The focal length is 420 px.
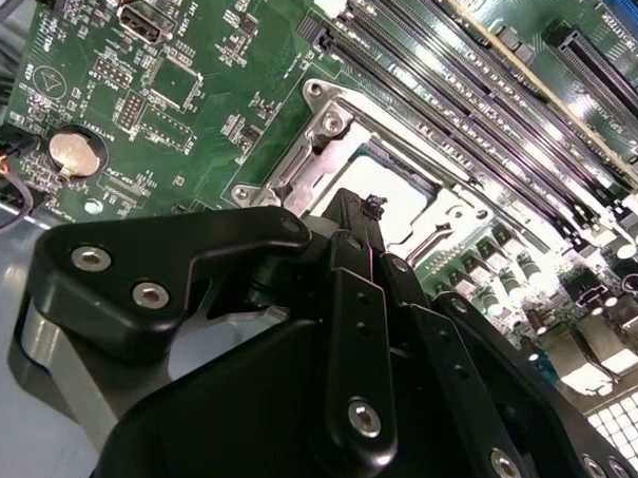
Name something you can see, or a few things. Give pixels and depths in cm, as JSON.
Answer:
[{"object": "cover", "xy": [302, 156], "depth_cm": 17.0}, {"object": "cpu", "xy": [407, 194], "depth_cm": 17.7}]

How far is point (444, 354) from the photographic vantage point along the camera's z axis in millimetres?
86

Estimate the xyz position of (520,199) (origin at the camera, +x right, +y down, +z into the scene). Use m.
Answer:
(0.089, -0.017, 0.184)

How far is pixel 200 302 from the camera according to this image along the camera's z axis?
93 millimetres

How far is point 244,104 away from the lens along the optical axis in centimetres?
16.5

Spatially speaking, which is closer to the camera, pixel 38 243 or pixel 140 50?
pixel 38 243

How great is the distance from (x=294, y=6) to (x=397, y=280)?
0.333ft

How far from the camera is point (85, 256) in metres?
0.072

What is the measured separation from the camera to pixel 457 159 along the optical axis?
0.175m

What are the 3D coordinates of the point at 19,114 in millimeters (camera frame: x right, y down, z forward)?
(-122, -51, 168)

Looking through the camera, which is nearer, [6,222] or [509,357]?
[509,357]

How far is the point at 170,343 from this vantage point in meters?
0.073

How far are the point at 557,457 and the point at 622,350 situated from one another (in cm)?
16.3

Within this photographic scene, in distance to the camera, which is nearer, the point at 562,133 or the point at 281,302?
the point at 281,302

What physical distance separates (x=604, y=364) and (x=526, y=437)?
0.157 metres

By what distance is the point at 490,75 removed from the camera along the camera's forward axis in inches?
6.07

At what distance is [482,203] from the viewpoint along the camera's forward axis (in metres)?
0.187

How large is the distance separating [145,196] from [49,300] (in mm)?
129
